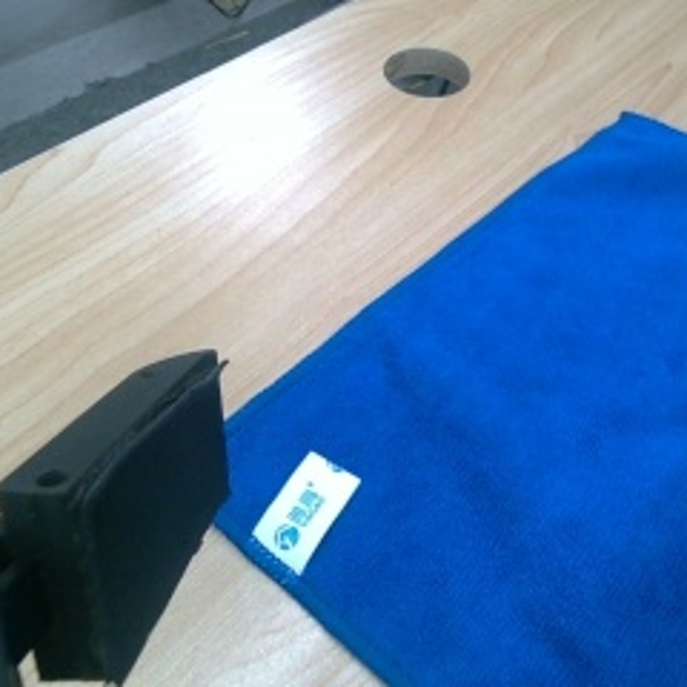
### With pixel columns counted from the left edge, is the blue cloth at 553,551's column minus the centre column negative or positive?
Positive

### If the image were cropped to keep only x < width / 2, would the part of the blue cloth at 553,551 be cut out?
Yes

